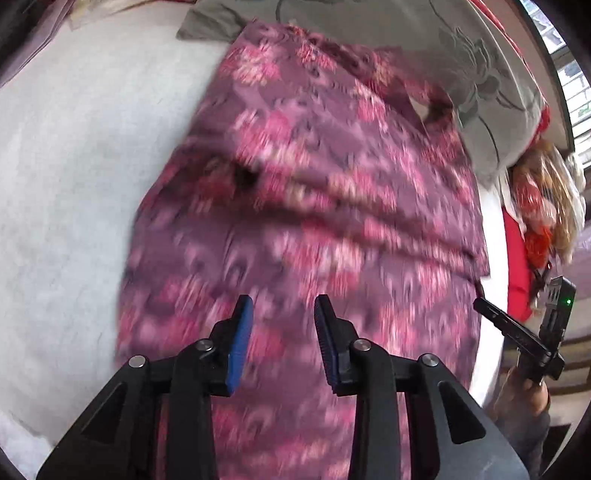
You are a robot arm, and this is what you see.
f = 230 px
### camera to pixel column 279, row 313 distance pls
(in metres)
0.126 m

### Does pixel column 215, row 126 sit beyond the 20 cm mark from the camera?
no

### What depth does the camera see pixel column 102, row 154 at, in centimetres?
9.8 cm

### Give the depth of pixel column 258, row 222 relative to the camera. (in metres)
0.130 m

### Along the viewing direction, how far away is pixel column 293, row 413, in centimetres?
11.5 cm

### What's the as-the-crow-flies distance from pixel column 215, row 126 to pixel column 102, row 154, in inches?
3.1 in

